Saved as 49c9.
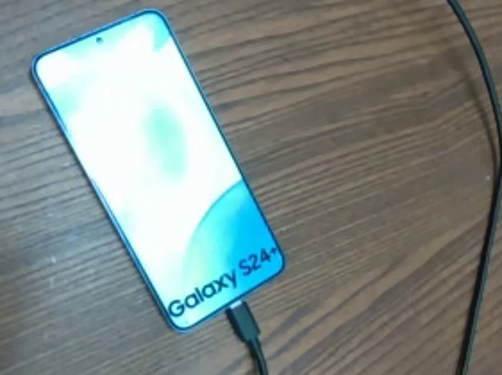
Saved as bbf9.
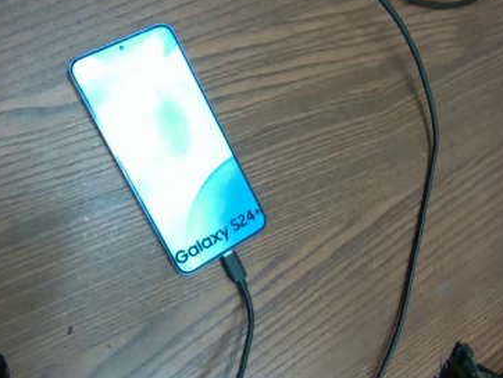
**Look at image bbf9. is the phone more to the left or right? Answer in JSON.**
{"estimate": "left"}

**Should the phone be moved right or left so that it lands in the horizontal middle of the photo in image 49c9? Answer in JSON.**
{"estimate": "right"}

